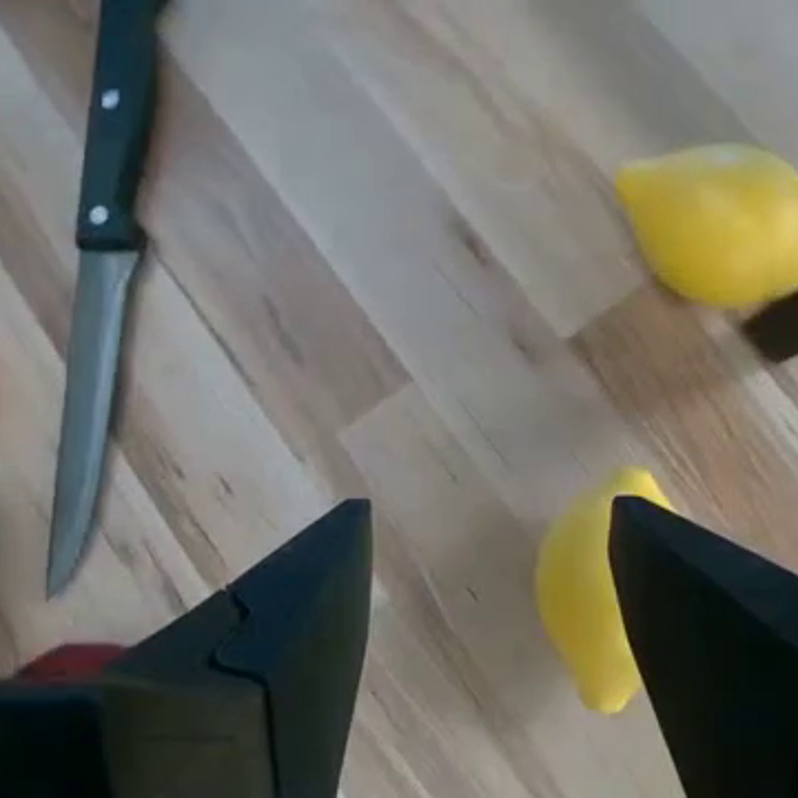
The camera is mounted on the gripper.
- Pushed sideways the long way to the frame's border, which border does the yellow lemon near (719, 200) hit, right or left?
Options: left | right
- left
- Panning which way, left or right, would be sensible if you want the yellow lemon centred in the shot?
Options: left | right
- right
